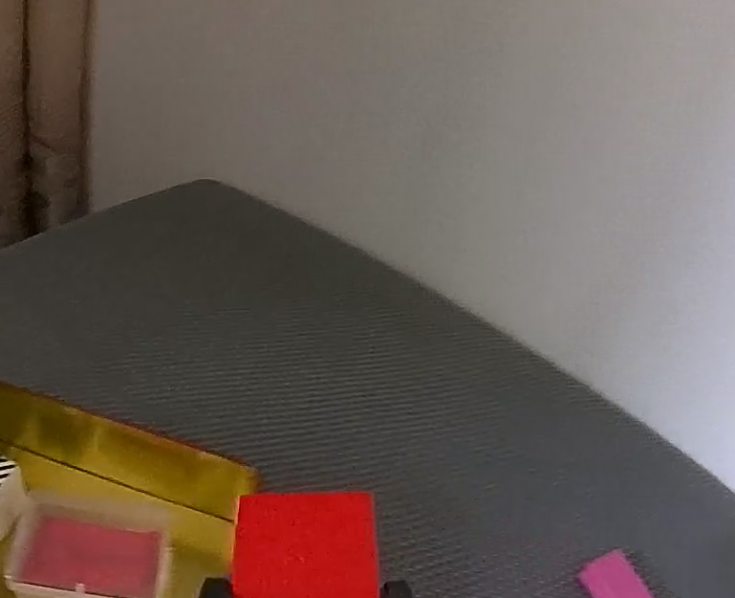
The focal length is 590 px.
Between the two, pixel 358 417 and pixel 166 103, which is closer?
pixel 358 417

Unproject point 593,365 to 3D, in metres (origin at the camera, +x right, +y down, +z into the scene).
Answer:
(0.195, 0.050, 0.482)

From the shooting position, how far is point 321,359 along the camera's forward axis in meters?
0.415

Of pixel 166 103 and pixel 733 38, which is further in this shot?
pixel 166 103

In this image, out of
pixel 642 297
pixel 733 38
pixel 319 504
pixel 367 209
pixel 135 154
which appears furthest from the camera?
pixel 135 154

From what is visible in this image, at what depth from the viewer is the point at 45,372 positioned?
1.103 feet

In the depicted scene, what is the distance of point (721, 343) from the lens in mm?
412

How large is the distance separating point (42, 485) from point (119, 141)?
56.8cm

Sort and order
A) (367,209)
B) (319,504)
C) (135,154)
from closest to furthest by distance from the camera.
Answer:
(319,504) < (367,209) < (135,154)

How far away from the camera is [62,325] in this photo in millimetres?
378

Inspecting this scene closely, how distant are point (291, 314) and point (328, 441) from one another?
0.131 metres

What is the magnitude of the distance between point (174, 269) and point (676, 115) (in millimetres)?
412

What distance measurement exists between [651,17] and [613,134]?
10.1 centimetres

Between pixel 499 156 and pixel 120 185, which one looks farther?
pixel 120 185

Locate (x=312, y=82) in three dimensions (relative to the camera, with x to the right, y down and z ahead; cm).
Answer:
(-4.8, -21.0, 53.7)

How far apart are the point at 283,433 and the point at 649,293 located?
0.307 m

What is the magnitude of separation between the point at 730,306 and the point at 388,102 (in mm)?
328

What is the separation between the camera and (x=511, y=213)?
1.582 feet

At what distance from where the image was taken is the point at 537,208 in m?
0.468

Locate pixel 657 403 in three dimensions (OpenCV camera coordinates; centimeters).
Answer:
(25.0, 7.6, 45.7)

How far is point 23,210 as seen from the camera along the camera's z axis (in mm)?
715

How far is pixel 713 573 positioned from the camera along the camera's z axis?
0.338 metres

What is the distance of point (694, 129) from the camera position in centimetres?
37.8
